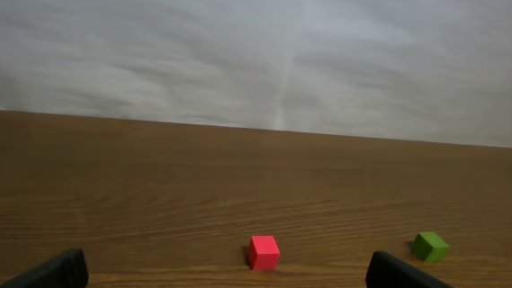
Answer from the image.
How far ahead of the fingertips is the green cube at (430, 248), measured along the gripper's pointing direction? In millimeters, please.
I'd say 221 mm.
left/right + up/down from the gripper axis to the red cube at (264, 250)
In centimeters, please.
It's 3.3 cm right and 15.1 cm down.
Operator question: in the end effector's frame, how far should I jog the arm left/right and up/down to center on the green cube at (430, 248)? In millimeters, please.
Move 247 mm right and 187 mm down.
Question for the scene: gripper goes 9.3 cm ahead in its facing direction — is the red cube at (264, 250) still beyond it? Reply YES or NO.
YES
